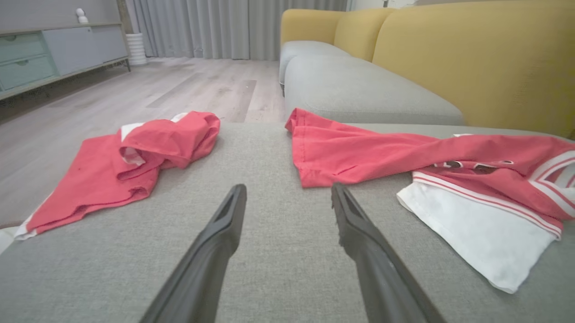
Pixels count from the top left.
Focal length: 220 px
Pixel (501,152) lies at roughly 295 millimeters from the camera.
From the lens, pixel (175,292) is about 56 millimeters away.
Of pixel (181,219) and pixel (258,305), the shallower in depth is pixel (258,305).
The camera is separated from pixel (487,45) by 677 millimeters.
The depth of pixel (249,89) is 2032 millimeters.
